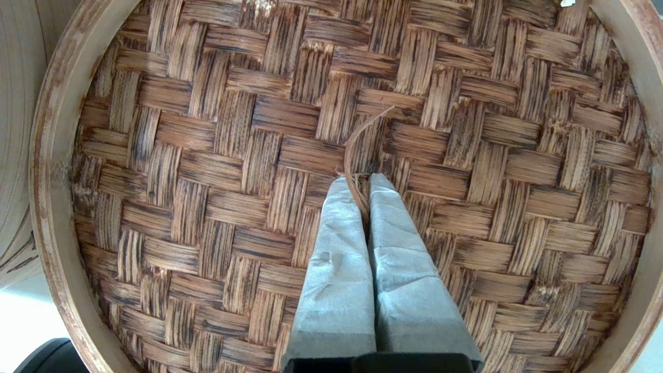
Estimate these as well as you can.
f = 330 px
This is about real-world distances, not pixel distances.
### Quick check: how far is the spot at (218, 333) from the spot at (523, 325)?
13.8 cm or so.

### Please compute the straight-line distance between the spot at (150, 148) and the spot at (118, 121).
1.8 cm or so.

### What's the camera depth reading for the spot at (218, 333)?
Estimated at 15.2 cm.

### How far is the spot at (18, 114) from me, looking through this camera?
Roughly 13.0 cm from the viewpoint.

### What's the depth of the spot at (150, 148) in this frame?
Somewhere near 14.1 cm.

